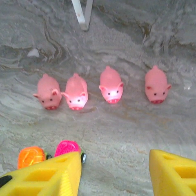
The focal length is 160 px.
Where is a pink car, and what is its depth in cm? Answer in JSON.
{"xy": [68, 147], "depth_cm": 17.7}
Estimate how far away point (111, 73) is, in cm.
21.9
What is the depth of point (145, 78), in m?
0.222
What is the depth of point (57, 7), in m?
0.317
